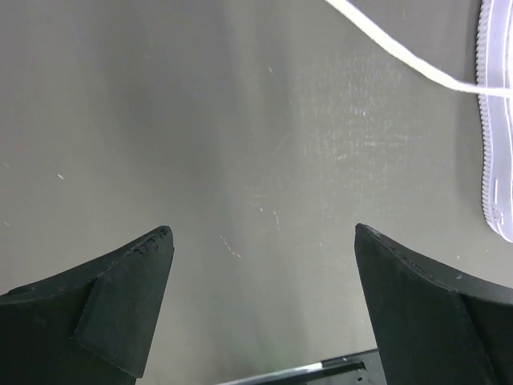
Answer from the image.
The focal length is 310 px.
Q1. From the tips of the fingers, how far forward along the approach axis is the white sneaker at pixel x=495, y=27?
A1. 15.9 cm

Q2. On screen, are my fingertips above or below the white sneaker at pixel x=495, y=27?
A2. below

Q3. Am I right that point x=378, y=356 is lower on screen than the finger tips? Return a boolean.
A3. true

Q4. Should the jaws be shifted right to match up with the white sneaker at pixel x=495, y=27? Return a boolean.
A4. true

